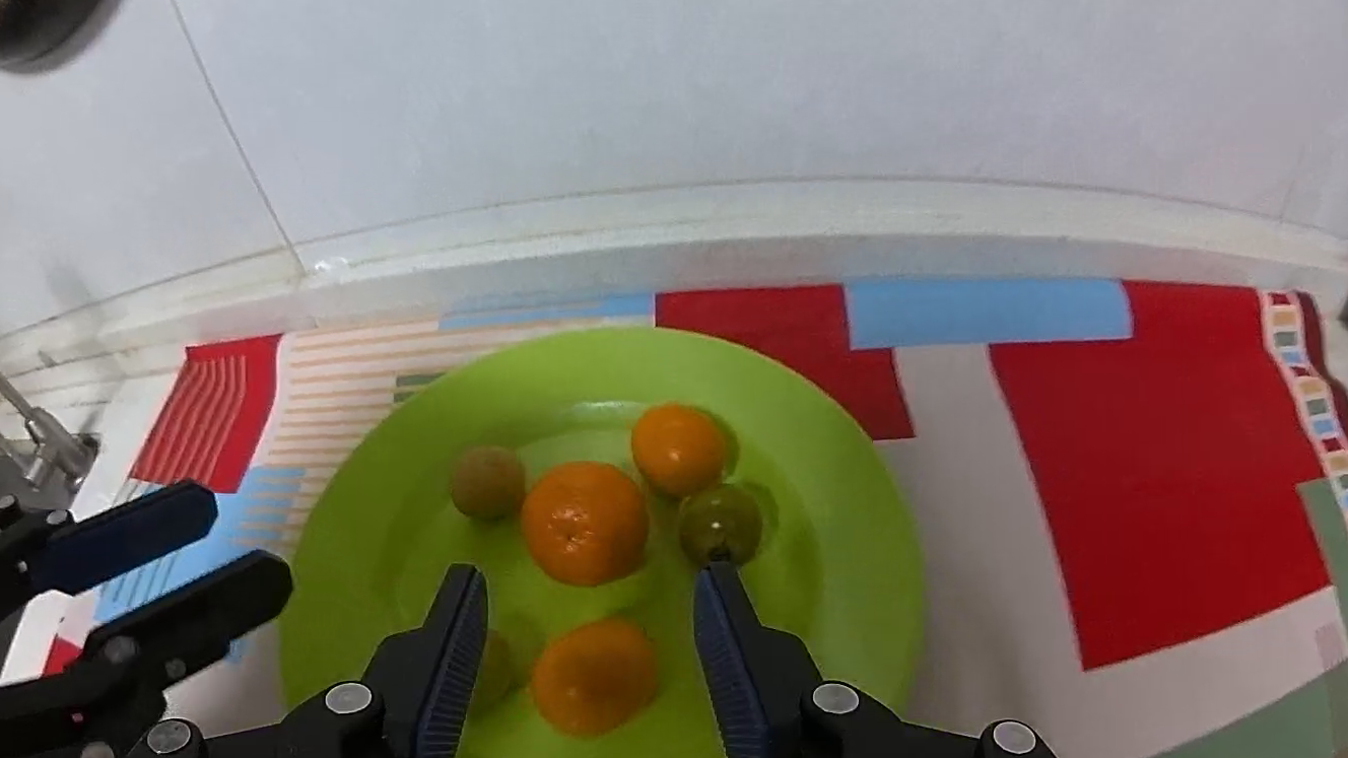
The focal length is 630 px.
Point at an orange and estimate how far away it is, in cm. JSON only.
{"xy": [583, 518], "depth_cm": 18.7}
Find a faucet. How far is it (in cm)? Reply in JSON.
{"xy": [59, 449], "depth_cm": 31.4}
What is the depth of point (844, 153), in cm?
23.3
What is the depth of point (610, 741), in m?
0.168
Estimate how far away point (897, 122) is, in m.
0.216
